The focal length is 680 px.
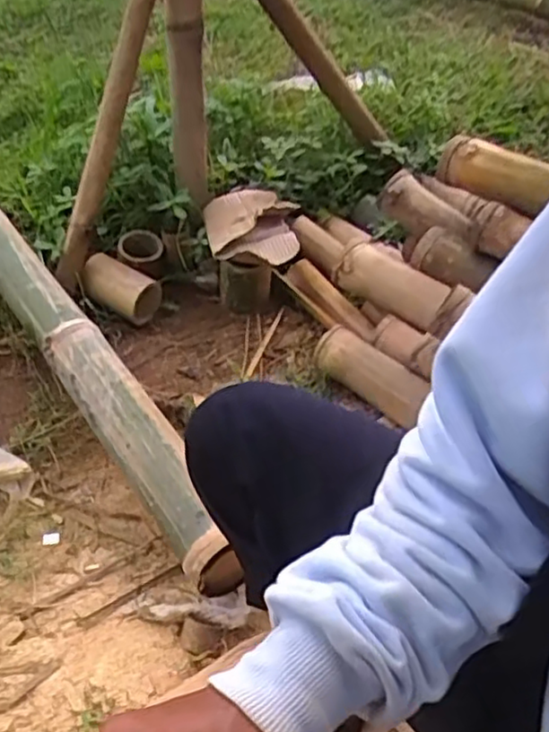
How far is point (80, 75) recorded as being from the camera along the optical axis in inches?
59.94

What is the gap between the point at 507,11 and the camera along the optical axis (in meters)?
1.822

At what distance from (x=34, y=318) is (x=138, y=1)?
42.7 centimetres

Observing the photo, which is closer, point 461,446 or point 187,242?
point 461,446

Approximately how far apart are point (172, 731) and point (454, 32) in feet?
5.912

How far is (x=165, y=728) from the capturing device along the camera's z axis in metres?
0.287

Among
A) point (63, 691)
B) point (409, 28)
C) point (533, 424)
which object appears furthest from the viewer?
point (409, 28)

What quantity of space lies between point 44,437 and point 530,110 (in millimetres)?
1168

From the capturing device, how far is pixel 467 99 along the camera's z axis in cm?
146.8

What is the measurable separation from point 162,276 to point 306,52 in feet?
1.357

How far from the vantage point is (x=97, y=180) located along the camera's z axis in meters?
1.021

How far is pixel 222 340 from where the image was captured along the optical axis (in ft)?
3.594

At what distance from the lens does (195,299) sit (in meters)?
1.159

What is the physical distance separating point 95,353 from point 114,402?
83 millimetres

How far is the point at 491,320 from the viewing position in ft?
1.135

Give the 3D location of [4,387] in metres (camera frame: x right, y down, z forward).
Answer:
(-0.411, 0.033, 0.984)

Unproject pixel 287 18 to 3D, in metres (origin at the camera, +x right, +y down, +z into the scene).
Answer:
(0.009, -0.506, 1.088)

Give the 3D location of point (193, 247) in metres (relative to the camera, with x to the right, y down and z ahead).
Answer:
(-0.138, -0.188, 1.130)

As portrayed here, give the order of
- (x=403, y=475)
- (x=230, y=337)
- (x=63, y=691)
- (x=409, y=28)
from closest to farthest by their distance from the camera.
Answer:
(x=403, y=475), (x=63, y=691), (x=230, y=337), (x=409, y=28)

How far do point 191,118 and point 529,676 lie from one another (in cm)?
92.9

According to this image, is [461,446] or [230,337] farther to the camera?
[230,337]

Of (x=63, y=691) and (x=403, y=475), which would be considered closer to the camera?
(x=403, y=475)

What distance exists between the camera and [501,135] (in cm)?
144.4
